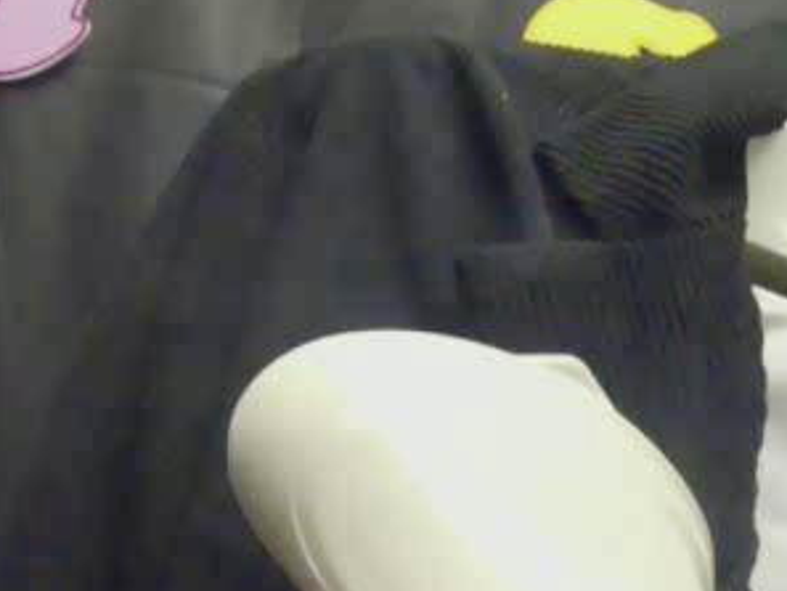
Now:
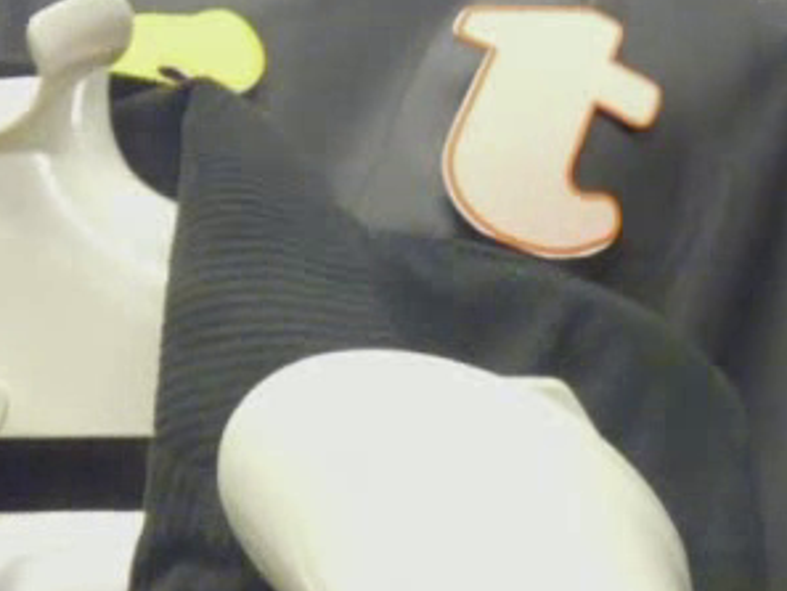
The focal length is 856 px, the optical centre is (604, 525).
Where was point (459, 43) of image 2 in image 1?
out of view
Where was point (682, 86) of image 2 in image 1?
out of view
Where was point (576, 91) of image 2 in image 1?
out of view
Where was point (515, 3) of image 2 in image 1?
out of view
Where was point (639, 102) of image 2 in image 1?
out of view
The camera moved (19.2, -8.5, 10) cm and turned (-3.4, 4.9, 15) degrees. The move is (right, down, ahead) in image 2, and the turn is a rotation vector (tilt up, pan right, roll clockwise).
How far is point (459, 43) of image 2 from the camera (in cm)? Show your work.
Match in image 1: out of view, so can't triangulate
Estimated depth ~ 62.1 cm
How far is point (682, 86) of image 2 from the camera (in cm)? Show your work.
Match in image 1: out of view, so can't triangulate
Estimated depth ~ 71.6 cm
